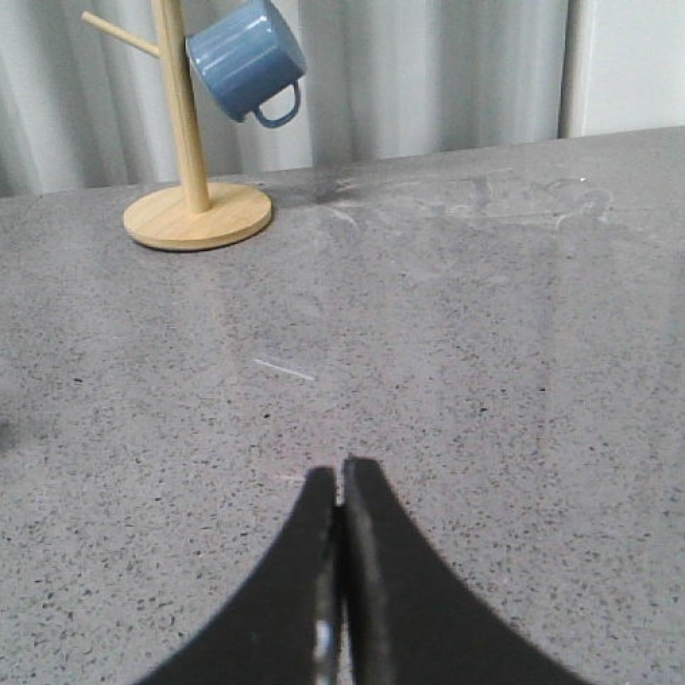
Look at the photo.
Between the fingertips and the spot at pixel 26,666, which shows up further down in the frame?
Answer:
The spot at pixel 26,666.
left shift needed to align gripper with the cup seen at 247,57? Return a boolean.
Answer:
True
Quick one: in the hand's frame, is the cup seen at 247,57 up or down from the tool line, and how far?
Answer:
75 millimeters up.
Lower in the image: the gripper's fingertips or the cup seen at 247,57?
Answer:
The gripper's fingertips.
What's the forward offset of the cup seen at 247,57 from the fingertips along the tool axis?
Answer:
439 millimeters.
